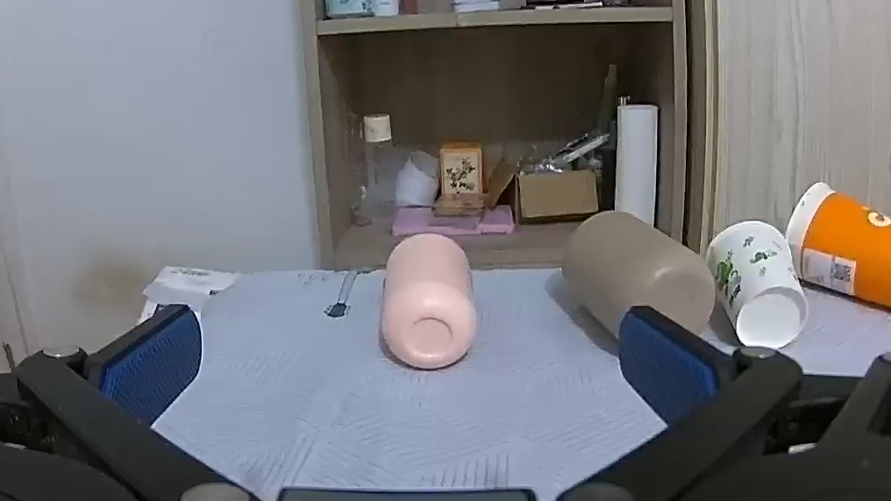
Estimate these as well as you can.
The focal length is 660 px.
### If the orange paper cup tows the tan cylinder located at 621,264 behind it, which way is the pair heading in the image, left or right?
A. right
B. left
A. right

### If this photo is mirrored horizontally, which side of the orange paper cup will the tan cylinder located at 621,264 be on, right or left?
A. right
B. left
A. right

